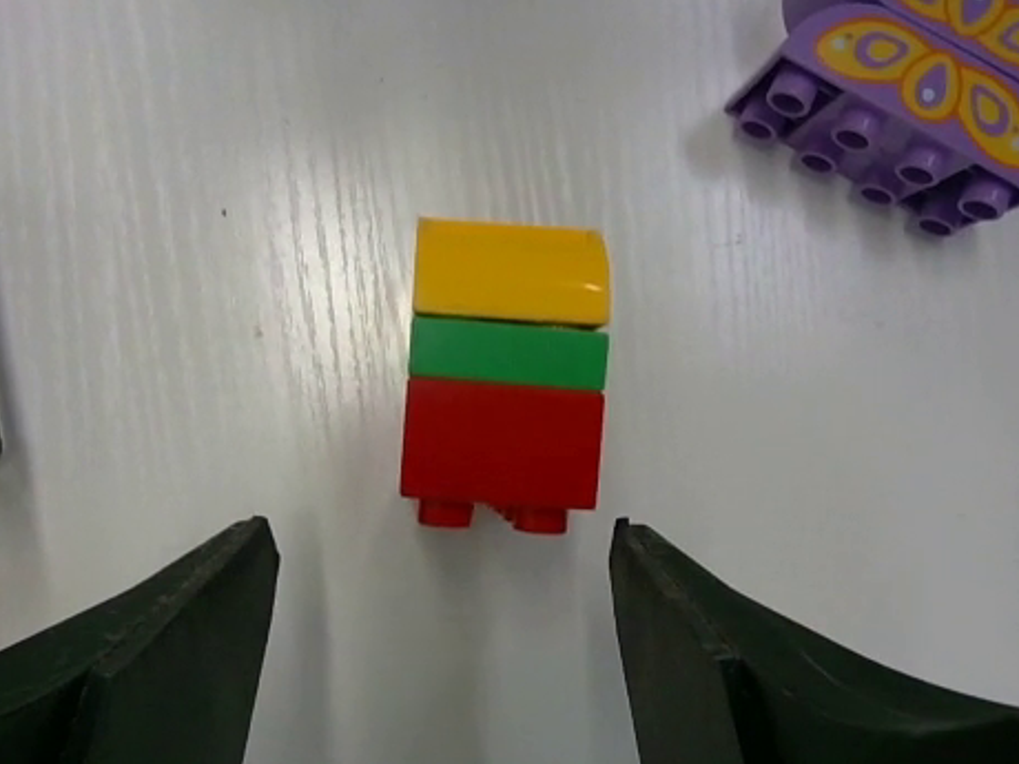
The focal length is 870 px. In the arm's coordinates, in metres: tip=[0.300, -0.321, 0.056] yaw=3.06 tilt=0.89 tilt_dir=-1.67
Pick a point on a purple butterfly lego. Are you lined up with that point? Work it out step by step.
Purple butterfly lego: at (927, 52)
Going straight down, the gripper lands at: (445, 524)
Offset right in the picture ≈ 0.098 m
Offset up in the picture ≈ 0.097 m
Picture right, in the arm's axes = (cos(yaw), sin(yaw)) = (cos(3.06), sin(3.06)) = (-0.997, 0.082)
Picture up, in the arm's axes = (-sin(yaw), cos(yaw)) = (-0.082, -0.997)
Move = offset right × picture right + offset up × picture up = 0.098 × (-0.997, 0.082) + 0.097 × (-0.082, -0.997) = (-0.106, -0.089) m
Goal = tip + move = (0.300, -0.321) + (-0.106, -0.089) = (0.194, -0.410) m
Distance to move = √((-0.106)² + (-0.089)²) = 0.138 m
Lined up (within 0.02 m)? 0.138 ≥ 0.02, so no
